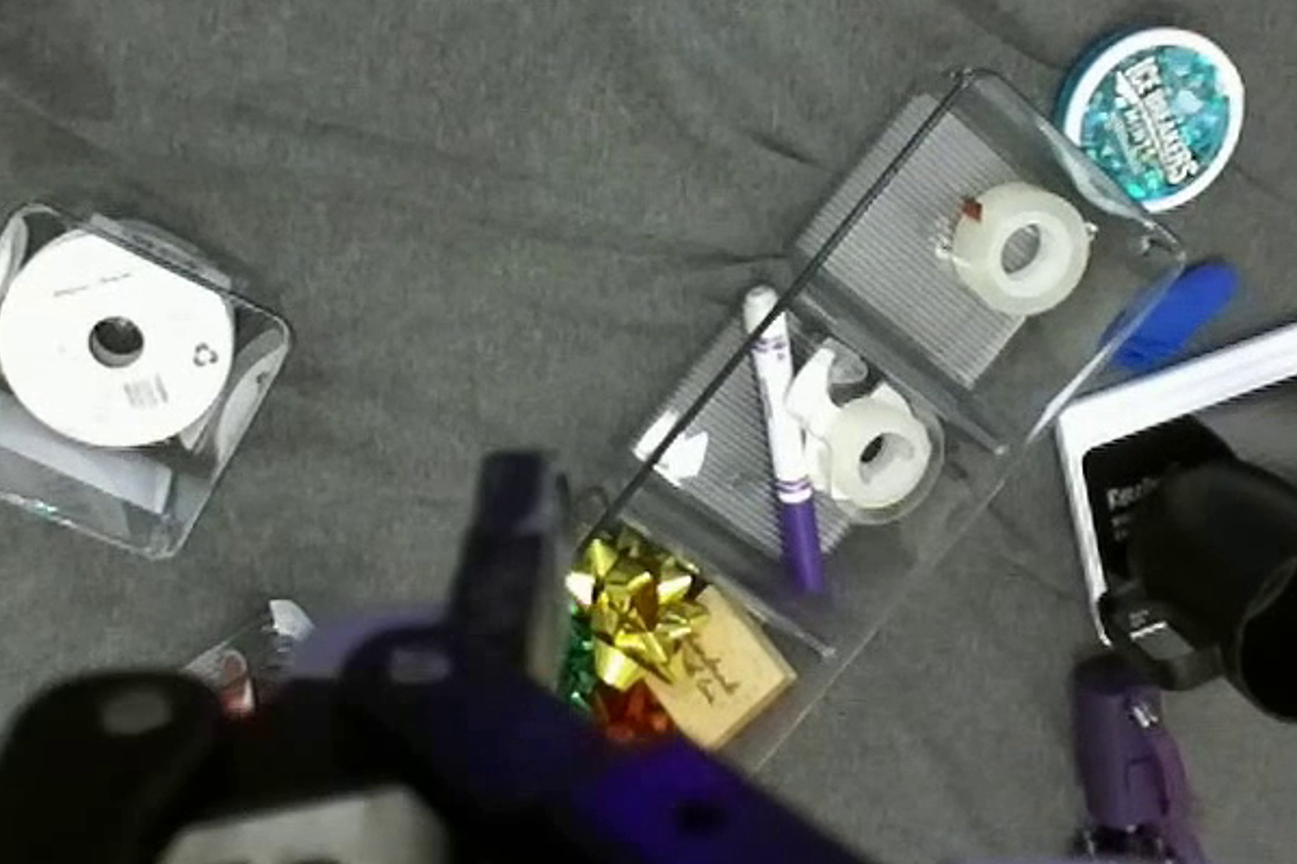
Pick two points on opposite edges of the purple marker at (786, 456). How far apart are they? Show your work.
Real span ≈ 13.6 cm
Opposite edges: (759, 286), (809, 593)
Apparent span = √((809 - 759)² + (593 - 286)²) = 311 px
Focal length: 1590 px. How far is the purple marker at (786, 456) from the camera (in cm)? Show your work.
Distance = focal length × real span / apparent span = 1590 × 13.6 / 311 = 69.5 cm
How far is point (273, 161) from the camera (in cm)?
60.2
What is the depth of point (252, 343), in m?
0.614
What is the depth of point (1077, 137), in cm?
64.7
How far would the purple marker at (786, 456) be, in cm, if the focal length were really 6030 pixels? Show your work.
Distance = focal length × real span / apparent span = 6030 × 13.6 / 311 = 263.7 cm
